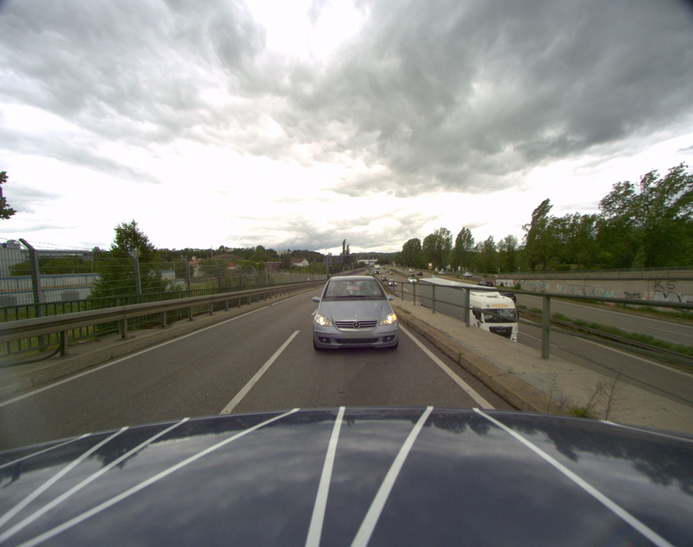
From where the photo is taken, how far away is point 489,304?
1950 centimetres

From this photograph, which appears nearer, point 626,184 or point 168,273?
point 168,273

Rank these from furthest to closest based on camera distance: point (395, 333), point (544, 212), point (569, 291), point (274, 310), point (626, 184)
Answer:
1. point (544, 212)
2. point (626, 184)
3. point (569, 291)
4. point (274, 310)
5. point (395, 333)

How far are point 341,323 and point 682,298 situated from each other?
41.0 metres

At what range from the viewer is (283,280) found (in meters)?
24.5

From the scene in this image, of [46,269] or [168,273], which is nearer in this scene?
[46,269]

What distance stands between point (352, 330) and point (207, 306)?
7.12 meters

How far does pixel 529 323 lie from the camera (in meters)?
25.8

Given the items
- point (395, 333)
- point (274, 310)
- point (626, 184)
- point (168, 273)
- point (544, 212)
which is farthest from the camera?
point (544, 212)

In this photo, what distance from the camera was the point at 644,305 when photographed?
30635 mm

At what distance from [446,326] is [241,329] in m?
6.41

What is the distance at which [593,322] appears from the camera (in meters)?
21.2

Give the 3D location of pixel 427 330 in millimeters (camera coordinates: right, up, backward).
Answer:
(2133, -1525, -6904)

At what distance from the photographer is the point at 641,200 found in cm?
4400

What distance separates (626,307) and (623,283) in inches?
121

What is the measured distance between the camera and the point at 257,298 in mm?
17116

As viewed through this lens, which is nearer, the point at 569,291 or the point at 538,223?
the point at 569,291

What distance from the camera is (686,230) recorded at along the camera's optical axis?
39.8 meters

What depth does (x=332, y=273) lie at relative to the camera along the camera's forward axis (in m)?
73.7

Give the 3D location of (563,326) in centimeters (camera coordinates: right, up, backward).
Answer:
(1968, -485, -2396)

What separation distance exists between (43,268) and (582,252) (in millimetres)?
62906

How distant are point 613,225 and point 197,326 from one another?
63.5 metres

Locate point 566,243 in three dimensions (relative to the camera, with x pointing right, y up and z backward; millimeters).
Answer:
(48400, 6524, -58345)
